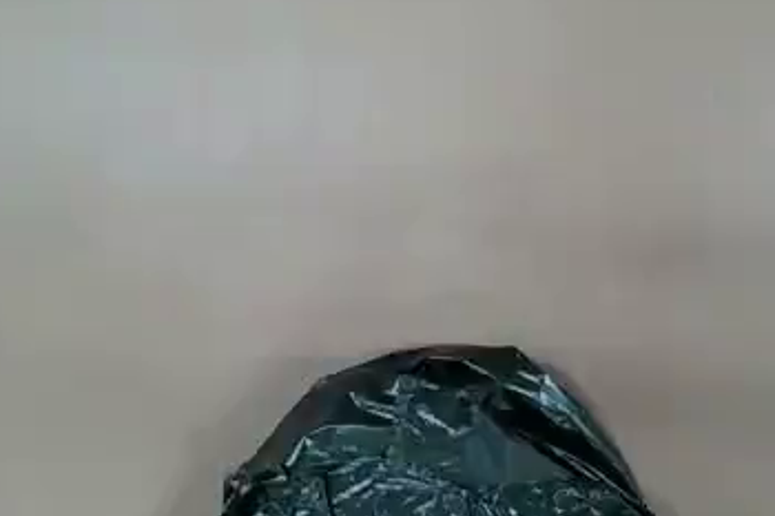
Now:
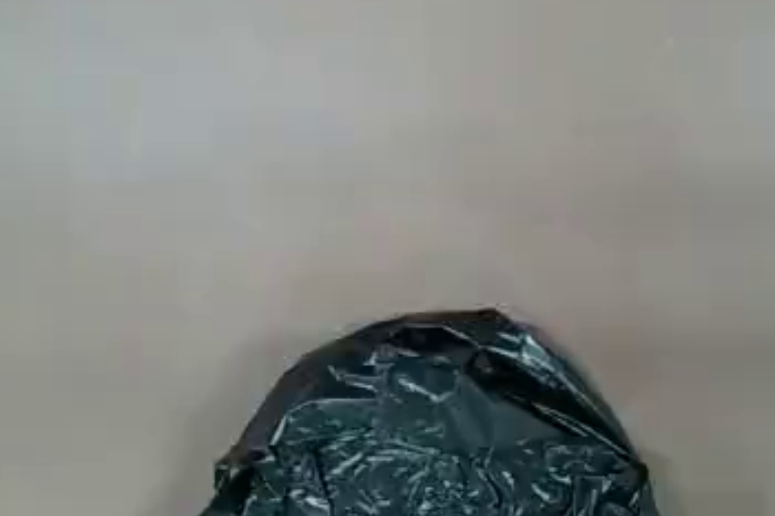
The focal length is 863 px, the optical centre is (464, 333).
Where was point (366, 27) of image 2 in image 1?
[412, 62]
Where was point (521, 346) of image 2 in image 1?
[539, 386]
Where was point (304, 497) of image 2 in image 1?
out of view
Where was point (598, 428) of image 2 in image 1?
[609, 473]
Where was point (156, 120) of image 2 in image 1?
[197, 135]
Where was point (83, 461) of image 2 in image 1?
[92, 465]
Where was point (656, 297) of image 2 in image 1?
[675, 349]
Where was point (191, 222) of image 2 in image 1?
[223, 237]
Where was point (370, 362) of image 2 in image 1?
[392, 391]
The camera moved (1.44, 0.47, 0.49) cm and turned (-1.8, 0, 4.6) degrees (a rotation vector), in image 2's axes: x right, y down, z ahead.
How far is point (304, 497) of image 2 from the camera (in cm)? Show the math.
Match in image 1: out of view, so can't triangulate
Estimated depth ~ 60.4 cm
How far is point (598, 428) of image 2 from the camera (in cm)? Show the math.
Match in image 1: (609, 473)
Lens distortion: small
With the camera's turn undone = (609, 473) rotated by (1.8, 0, -4.6) degrees = (618, 433)
Parallax in x = 618 - 598 = 20 px
Pixels from centre = 618 - 464 = 154 px
Depth = (focal length * move right - pixels from centre * move ahead) / parallax = (863 * 1.44 - 154 * 0.49) / 20 = (1242.72 - 75.46) / 20 = 1167.26 / 20 = 58.4 cm
